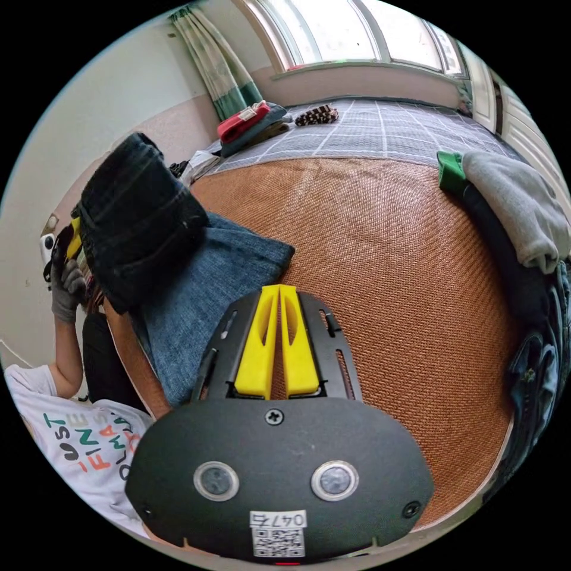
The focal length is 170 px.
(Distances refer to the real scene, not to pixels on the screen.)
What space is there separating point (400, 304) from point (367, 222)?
7.31 inches

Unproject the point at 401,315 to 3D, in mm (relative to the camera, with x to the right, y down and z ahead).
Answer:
(172, 37, 220)

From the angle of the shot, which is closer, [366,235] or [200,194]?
[366,235]

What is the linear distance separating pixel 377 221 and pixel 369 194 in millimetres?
103

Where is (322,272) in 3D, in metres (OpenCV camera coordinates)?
(0.060, -0.034, 0.292)

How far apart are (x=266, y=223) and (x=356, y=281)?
25.7cm

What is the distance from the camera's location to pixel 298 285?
0.955ft

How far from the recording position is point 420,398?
159 millimetres

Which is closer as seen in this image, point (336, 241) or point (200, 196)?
point (336, 241)

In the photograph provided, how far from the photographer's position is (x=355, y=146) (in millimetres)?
493

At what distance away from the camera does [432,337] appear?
18.9cm

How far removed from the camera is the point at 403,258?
0.26 metres

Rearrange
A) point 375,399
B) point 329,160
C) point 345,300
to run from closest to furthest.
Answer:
point 375,399 < point 345,300 < point 329,160

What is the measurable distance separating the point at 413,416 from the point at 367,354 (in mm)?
117

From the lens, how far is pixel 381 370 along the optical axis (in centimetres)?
19.7

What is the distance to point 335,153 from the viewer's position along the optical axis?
49.2 centimetres

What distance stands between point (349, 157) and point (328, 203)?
0.29m

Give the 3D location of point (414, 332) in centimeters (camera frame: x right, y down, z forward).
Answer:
(18.6, 6.1, 20.3)

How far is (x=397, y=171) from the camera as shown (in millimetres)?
364

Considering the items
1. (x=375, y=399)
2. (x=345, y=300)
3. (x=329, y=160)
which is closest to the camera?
(x=375, y=399)

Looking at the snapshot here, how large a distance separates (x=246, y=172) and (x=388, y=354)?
30.43 inches

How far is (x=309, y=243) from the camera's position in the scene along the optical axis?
0.33 meters
